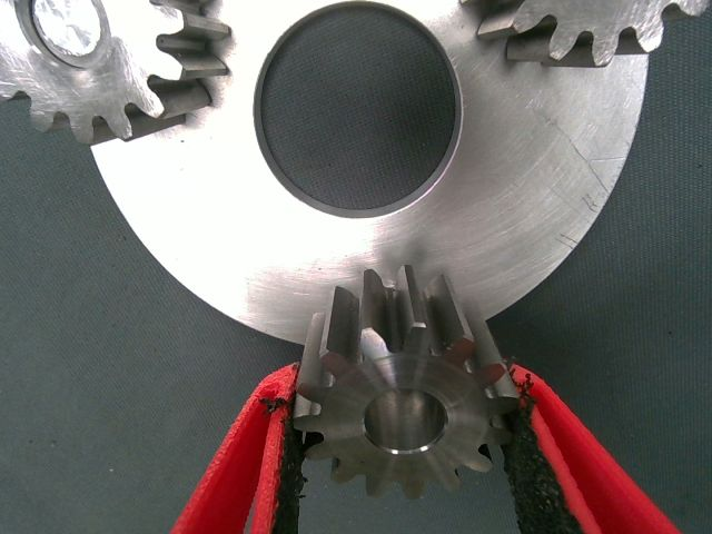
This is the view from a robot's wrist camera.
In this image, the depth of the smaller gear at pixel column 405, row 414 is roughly 0.082 meters.
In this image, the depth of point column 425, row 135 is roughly 0.109 meters.
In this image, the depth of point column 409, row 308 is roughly 0.078 meters.
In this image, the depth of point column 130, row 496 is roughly 0.169 meters.
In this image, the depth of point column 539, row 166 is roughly 0.107 meters.
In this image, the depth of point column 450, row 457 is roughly 0.081 meters.
